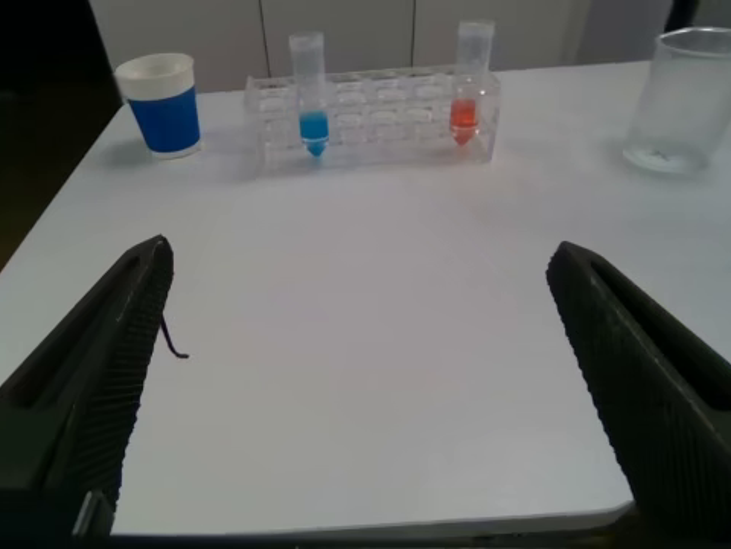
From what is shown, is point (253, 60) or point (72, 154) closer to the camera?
point (253, 60)

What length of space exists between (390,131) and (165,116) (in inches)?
8.95

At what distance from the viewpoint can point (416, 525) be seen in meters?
0.236

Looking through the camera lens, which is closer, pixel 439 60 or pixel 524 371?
pixel 524 371

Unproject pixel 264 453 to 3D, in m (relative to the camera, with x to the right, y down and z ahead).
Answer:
(-0.055, 0.096, 0.260)

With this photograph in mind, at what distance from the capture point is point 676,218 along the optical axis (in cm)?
42.1

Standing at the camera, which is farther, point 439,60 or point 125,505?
point 439,60

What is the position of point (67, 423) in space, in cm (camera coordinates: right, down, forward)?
(-4.4, 2.2, 6.8)

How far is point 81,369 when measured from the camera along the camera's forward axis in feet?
0.248

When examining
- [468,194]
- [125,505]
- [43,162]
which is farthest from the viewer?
[43,162]

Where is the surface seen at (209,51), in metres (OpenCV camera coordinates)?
(-0.407, -0.583, 1.243)

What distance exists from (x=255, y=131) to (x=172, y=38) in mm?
934

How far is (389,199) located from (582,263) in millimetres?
346

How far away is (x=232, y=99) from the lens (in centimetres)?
63.3

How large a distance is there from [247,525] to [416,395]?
0.115 metres

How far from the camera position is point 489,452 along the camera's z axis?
26.4 centimetres

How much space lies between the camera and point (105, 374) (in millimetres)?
78

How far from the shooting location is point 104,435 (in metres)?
0.076

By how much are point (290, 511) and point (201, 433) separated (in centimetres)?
6.8

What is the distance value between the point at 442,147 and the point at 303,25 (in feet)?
3.182

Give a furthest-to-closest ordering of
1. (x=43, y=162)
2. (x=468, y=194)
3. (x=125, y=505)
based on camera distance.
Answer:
(x=43, y=162), (x=468, y=194), (x=125, y=505)

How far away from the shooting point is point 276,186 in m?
0.466

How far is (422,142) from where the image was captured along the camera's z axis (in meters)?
0.492
